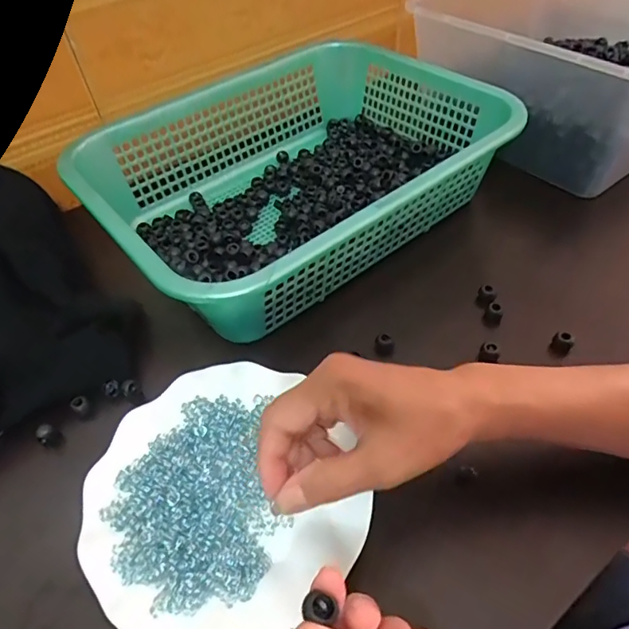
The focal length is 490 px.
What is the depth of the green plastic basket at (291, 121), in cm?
50.6
